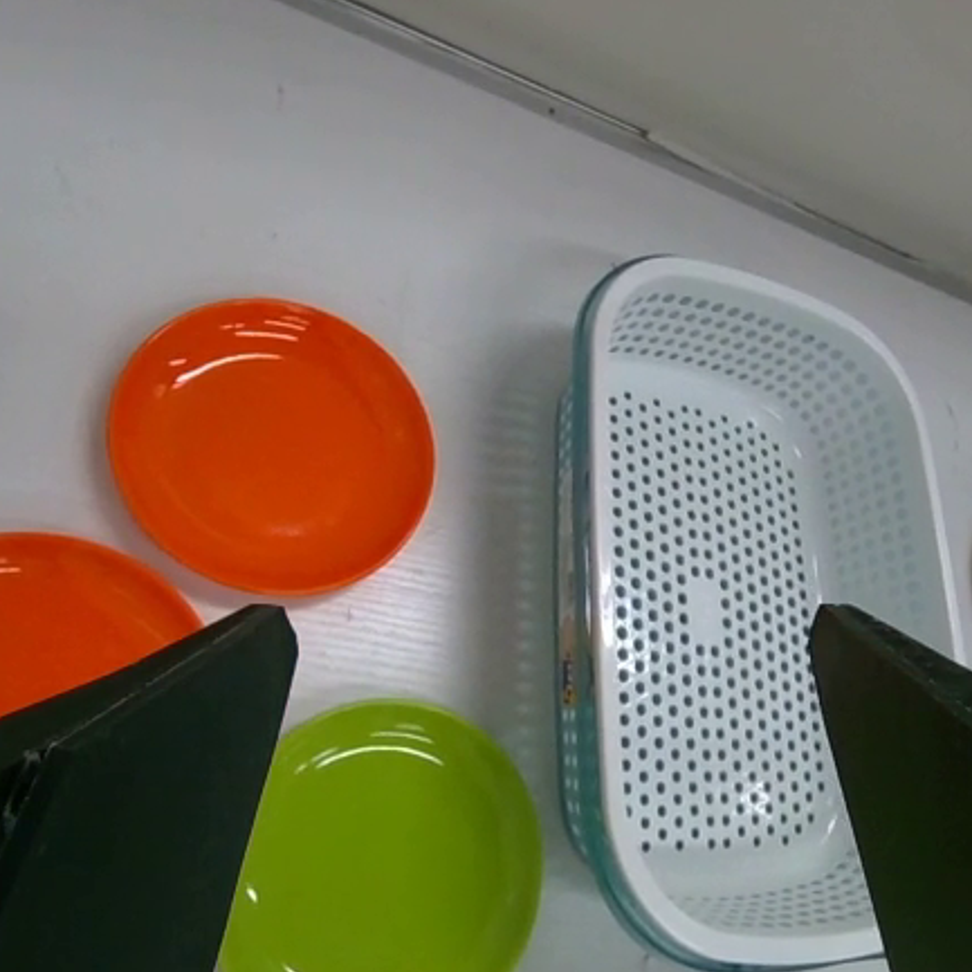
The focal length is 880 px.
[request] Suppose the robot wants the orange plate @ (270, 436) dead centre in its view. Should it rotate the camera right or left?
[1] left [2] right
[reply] [1]
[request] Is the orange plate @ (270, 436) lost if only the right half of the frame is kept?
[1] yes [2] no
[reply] [1]
